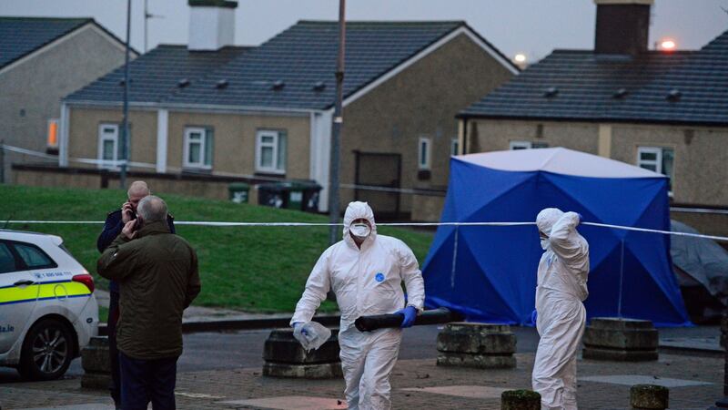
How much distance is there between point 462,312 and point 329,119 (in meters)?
22.3

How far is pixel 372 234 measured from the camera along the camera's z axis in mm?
10648

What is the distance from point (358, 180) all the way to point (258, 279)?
2255 centimetres

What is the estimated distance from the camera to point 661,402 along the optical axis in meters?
12.0

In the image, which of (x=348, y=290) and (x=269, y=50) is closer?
(x=348, y=290)

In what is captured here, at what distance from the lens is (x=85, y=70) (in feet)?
192

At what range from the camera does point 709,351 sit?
19469 millimetres

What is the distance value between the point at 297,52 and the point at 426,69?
4701mm

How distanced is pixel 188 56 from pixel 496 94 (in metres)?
14.4

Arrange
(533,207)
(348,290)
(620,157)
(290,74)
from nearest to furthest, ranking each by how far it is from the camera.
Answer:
(348,290), (533,207), (620,157), (290,74)

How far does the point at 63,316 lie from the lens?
14.4m

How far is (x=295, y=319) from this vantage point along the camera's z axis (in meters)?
10.6

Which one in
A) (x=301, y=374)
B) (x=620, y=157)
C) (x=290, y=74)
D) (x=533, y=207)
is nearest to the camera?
(x=301, y=374)

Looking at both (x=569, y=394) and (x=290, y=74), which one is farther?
(x=290, y=74)

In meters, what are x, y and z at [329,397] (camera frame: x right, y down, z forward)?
(-0.31, 1.72, 13.23)

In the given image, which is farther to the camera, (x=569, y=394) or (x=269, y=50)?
(x=269, y=50)

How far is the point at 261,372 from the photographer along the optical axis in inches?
599

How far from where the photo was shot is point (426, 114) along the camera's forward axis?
48.3 meters

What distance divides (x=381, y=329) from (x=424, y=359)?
7.11 meters

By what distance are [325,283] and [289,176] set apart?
116 ft

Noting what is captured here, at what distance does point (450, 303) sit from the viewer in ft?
78.1

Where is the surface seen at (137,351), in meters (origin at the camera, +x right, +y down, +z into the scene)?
(-1.41, 0.91, 9.19)

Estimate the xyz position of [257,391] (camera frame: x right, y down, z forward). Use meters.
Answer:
(-0.97, 1.71, 13.57)
